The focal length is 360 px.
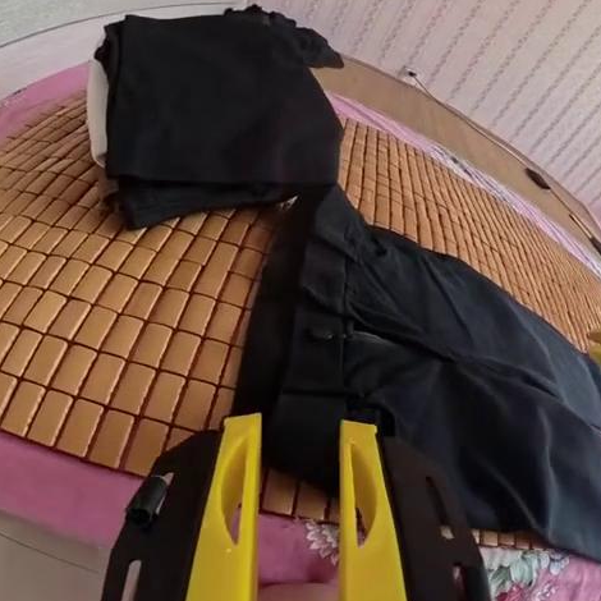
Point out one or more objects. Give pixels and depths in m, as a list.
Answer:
- bamboo mat (47, 304): 0.271 m

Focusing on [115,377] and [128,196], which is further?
[128,196]

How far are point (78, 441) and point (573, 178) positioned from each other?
2598 mm

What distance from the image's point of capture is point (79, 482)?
19.6 centimetres

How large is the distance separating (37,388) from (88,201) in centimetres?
24.0

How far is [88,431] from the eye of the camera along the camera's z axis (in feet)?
0.704

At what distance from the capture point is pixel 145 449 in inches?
8.63

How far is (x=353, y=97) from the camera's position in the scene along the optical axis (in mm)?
1060

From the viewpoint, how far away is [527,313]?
513 millimetres

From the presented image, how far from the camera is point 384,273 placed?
41.3 centimetres

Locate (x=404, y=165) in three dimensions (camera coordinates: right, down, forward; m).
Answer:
(0.217, -0.300, 0.757)

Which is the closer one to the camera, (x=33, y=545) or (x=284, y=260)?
(x=284, y=260)

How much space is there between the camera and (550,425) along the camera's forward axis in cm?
30.8

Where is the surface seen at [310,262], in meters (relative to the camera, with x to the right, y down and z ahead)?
(0.009, -0.038, 0.365)

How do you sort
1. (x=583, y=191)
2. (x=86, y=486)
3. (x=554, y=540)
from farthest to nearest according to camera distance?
1. (x=583, y=191)
2. (x=554, y=540)
3. (x=86, y=486)

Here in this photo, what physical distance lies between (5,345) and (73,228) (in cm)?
15.2

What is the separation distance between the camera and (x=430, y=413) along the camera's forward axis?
284 mm

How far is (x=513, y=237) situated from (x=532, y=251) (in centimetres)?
6.5
